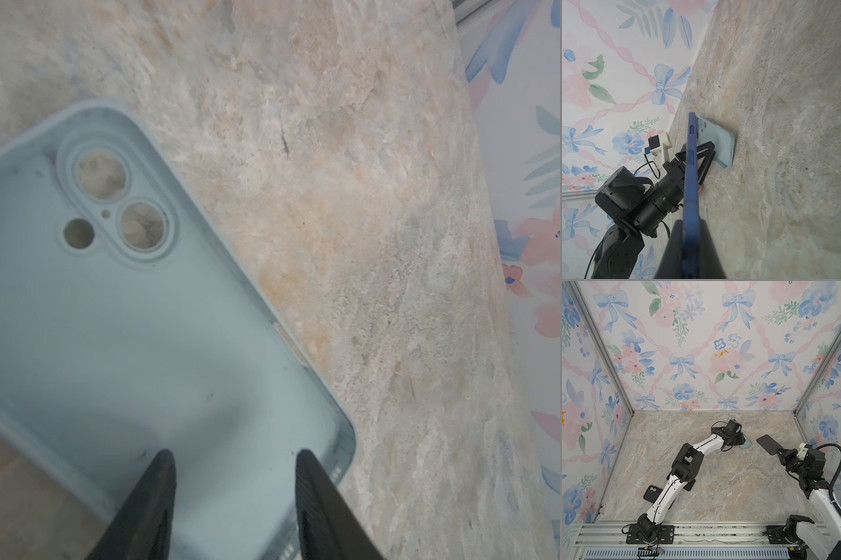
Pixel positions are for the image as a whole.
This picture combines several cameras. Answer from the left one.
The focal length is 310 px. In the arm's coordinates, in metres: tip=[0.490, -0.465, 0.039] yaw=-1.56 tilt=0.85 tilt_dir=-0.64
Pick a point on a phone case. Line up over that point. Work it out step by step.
Phone case: at (84, 340)
Where the gripper would land: (202, 453)
Offset right in the image ≈ -0.040 m
Offset up in the image ≈ 0.035 m
Image right, in the arm's axes = (cos(yaw), sin(yaw)) = (cos(-1.56), sin(-1.56)) = (0.011, -1.000)
Image up, in the arm's axes = (-sin(yaw), cos(yaw)) = (1.000, 0.011)
Move = offset right * image right + offset up * image up = -0.040 * (0.011, -1.000) + 0.035 * (1.000, 0.011) = (0.035, 0.040) m
New position = tip + move = (0.490, -0.465) + (0.035, 0.040) = (0.525, -0.425) m
Distance to move = sqrt(0.035^2 + 0.040^2) = 0.053 m
Already lined up (within 0.02 m)? 0.053 >= 0.02, so no
